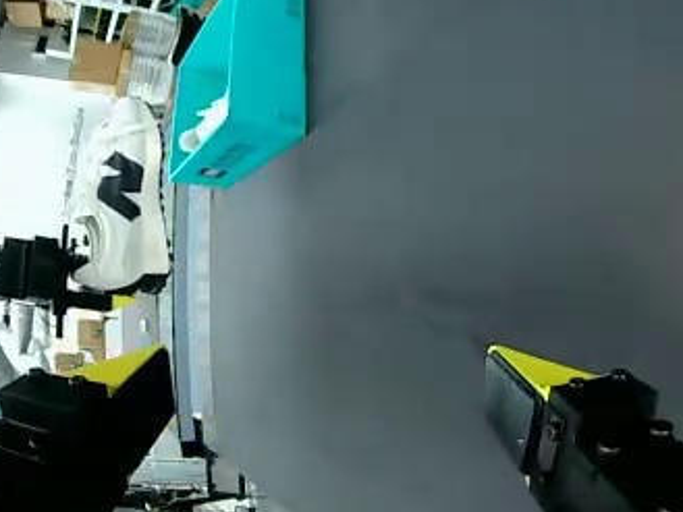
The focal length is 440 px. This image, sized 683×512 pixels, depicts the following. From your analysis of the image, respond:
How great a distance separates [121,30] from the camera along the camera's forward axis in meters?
3.733

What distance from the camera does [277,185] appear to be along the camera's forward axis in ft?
2.491

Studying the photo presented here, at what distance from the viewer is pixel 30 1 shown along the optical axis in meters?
3.110

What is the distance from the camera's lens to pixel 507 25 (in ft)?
1.206

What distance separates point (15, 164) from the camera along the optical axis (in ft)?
12.119

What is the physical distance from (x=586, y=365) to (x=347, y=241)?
35.2 cm

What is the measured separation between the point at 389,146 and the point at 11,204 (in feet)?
15.661

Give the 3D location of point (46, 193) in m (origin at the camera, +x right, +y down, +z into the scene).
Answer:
(-3.142, -0.561, 3.856)

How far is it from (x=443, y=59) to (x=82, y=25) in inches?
192.52

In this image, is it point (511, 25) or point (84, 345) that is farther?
point (84, 345)

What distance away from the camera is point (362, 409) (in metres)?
0.544

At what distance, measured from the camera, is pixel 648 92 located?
260mm

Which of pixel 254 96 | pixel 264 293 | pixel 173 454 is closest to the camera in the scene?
pixel 254 96

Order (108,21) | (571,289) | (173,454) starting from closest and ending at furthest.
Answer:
(571,289), (173,454), (108,21)

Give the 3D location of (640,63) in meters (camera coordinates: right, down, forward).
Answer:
(0.241, -0.143, 0.262)

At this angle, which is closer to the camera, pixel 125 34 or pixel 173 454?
pixel 173 454

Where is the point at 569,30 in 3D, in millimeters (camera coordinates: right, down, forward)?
(208, -194, 312)

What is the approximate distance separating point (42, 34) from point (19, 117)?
3.366 ft

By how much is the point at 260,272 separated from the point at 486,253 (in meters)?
0.493

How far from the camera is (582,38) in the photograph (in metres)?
0.302

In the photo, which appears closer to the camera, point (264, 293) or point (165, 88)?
point (264, 293)

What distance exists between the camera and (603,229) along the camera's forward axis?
30.2cm

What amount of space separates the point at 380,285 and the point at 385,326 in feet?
0.165
